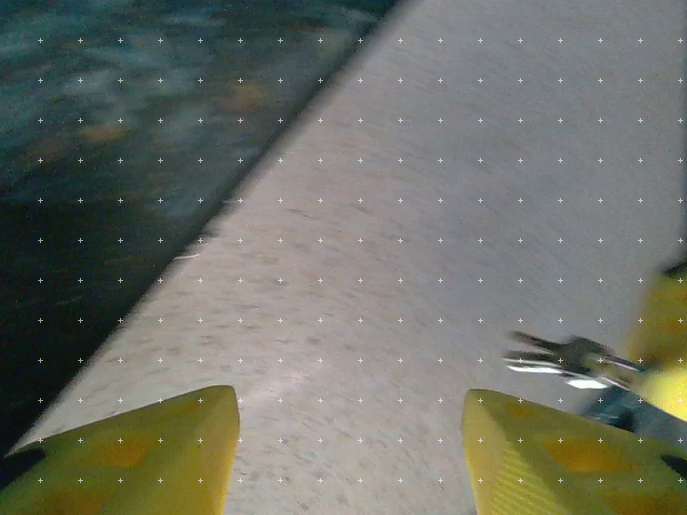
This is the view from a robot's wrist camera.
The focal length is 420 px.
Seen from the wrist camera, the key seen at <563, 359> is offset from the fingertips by seven centimetres to the right.
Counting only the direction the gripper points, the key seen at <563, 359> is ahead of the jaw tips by five centimetres.
